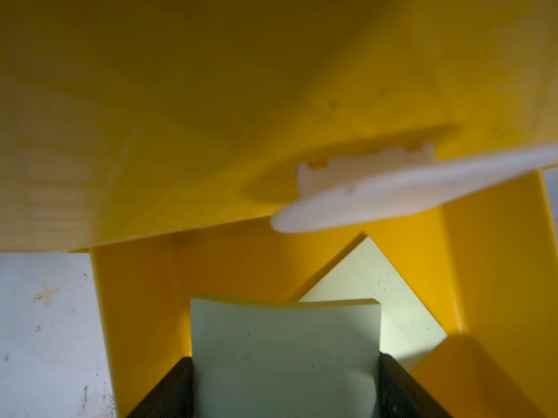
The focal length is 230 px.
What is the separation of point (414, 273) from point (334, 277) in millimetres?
52

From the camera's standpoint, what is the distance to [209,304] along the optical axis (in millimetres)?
81

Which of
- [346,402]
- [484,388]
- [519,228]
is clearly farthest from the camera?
[484,388]

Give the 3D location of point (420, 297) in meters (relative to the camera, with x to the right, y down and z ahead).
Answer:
(0.089, 0.053, 0.143)

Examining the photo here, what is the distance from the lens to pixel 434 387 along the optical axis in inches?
5.39

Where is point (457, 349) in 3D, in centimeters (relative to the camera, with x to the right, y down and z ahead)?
(11.3, 8.3, 14.0)

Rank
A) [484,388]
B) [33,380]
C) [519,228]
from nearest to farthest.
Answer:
[519,228], [484,388], [33,380]

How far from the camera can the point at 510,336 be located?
4.61 inches

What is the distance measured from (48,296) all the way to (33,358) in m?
0.054

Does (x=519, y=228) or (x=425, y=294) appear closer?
(x=519, y=228)

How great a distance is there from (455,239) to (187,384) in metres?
0.160

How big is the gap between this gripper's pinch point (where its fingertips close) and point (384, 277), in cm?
8.3

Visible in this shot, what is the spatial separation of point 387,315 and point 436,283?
38 millimetres

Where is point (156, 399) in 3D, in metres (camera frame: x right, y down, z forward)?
(-0.036, 0.053, 0.067)

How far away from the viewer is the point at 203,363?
0.260 ft

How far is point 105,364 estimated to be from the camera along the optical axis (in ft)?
0.693

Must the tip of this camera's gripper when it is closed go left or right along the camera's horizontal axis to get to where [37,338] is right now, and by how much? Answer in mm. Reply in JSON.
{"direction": "left", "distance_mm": 226}

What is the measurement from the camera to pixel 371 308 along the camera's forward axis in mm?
79

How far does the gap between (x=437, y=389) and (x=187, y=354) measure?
0.508 feet

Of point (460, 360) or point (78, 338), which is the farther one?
point (78, 338)

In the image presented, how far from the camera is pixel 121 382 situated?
0.293ft

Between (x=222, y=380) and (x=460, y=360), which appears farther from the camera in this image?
(x=460, y=360)

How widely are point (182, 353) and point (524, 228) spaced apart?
0.615 ft

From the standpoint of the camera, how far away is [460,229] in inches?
5.43

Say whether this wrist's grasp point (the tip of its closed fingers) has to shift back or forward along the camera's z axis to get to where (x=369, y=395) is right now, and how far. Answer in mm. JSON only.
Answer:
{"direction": "back", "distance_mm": 17}

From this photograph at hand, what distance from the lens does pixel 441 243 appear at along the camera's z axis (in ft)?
0.486

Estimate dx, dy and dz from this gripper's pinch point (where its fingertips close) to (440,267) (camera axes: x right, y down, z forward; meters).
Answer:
(0.102, -0.021, 0.055)
